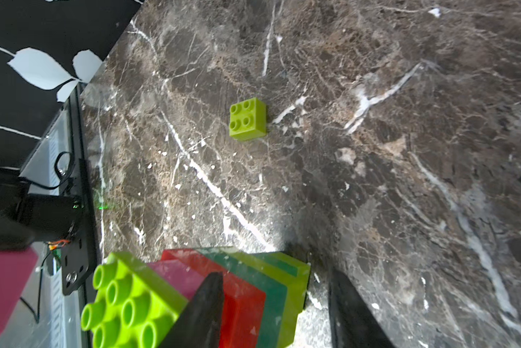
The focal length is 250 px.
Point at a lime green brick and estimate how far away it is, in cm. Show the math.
Location: (247, 112)
Opposite edges: (229, 119), (266, 119)
Size in pixels = 266 - 229 = 37 px
Physical size ≈ 3.5 cm
Depth = focal length · physical size / size in pixels = 250 · 3.5 / 37 = 23.6 cm
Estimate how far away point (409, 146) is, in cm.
17.6
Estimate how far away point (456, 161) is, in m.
0.16
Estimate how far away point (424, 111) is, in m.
0.18
